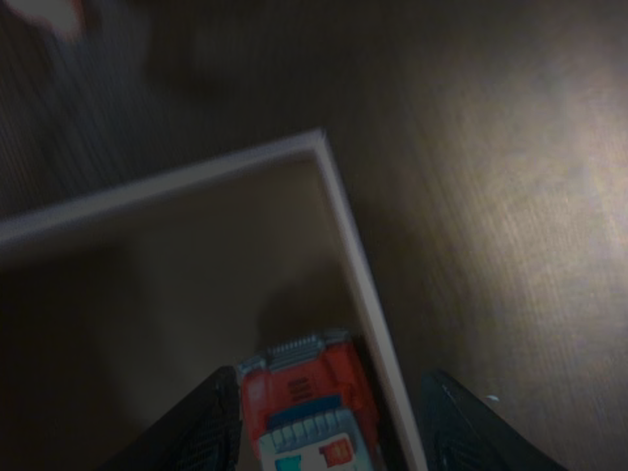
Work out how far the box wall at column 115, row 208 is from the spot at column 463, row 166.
The distance is about 17.7 centimetres.

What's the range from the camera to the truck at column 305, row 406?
Roughly 17.7 centimetres.

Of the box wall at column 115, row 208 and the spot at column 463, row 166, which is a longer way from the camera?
The spot at column 463, row 166 is more distant.

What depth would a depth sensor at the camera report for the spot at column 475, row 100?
Around 23.1 centimetres.

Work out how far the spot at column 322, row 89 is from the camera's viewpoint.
22.9 centimetres.

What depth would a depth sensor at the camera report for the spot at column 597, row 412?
That's 23.3 centimetres.

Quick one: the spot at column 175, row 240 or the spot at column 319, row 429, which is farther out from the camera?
The farther one is the spot at column 175, row 240.

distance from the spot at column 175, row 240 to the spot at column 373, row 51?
They're about 14.7 centimetres apart.

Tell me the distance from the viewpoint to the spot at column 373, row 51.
Somewhere near 22.9 centimetres.

